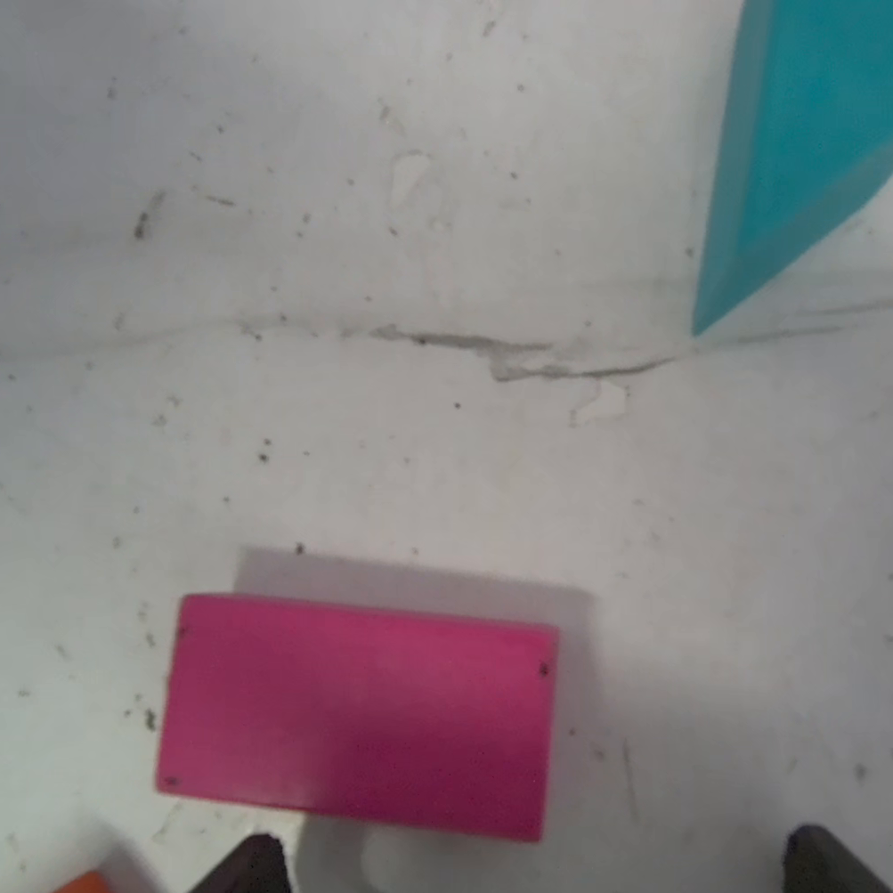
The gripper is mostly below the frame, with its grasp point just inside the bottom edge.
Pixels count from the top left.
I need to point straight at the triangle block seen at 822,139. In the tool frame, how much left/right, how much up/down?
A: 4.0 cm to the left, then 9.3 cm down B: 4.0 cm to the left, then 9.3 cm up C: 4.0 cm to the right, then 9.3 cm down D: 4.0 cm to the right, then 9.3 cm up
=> D
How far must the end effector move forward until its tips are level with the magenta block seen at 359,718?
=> 0.8 cm.
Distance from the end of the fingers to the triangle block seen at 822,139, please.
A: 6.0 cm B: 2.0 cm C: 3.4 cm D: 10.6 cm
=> D
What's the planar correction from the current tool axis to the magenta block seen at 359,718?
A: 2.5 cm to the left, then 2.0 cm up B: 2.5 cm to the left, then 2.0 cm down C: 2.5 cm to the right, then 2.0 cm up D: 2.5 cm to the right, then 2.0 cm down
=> A
